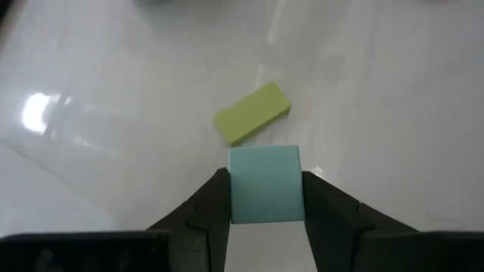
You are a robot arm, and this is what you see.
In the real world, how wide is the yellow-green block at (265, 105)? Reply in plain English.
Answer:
I'd put it at 2.9 cm.
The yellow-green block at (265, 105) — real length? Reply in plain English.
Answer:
It comes to about 6.4 cm.
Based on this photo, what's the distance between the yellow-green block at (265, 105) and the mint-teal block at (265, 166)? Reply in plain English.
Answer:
Somewhere around 12.1 cm.
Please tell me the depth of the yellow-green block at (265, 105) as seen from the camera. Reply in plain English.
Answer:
Close to 21.3 cm.
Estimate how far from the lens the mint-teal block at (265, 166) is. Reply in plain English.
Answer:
Looks like 9.9 cm.
